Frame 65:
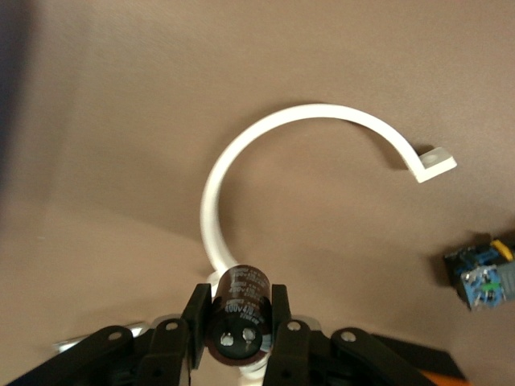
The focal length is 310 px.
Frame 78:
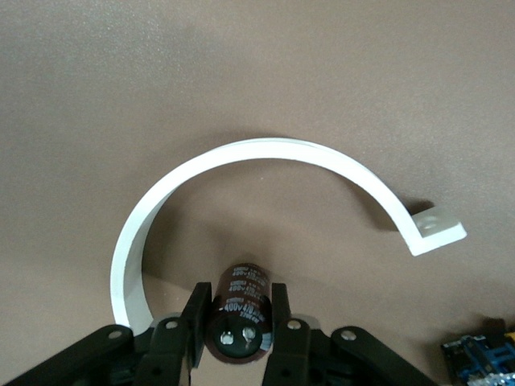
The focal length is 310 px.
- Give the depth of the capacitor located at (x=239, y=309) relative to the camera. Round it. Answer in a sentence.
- Measured from the camera, the capacitor located at (x=239, y=309) is 13 centimetres away.
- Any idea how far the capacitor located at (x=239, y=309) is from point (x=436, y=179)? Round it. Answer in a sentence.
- Between the capacitor located at (x=239, y=309) and point (x=436, y=179), the distance is 12 centimetres.
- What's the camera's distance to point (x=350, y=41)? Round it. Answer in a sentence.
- The camera is separated from point (x=350, y=41) by 14 centimetres.
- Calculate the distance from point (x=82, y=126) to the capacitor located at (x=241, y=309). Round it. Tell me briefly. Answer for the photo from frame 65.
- Straight-line distance, point (x=82, y=126) to the capacitor located at (x=241, y=309): 18 centimetres.
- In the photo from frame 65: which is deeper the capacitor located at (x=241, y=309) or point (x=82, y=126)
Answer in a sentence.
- As for the capacitor located at (x=241, y=309) and point (x=82, y=126), the farther away is point (x=82, y=126).
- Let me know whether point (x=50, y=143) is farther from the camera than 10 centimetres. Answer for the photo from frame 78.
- Yes.
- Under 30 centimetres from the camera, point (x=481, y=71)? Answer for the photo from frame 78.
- Yes.
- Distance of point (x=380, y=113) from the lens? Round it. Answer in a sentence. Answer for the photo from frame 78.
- The z-distance from the camera to point (x=380, y=113) is 15 centimetres.
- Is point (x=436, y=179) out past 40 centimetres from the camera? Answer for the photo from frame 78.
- No.
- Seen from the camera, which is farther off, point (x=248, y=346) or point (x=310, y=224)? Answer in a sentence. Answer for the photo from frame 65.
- Given point (x=248, y=346) and point (x=310, y=224), the farther one from the lens is point (x=310, y=224).
